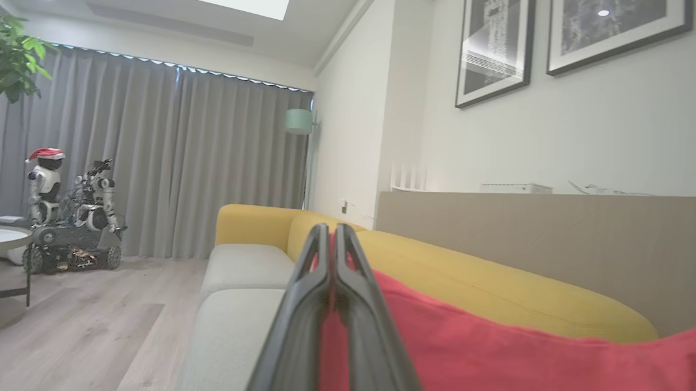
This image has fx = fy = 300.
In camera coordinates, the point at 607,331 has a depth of 50.7 centimetres.
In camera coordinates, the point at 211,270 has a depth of 170.9 centimetres.
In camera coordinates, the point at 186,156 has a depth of 324.1 centimetres.
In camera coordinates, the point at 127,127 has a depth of 302.6 centimetres.
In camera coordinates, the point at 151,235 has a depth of 310.0 centimetres.
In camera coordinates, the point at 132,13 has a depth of 279.3 centimetres.
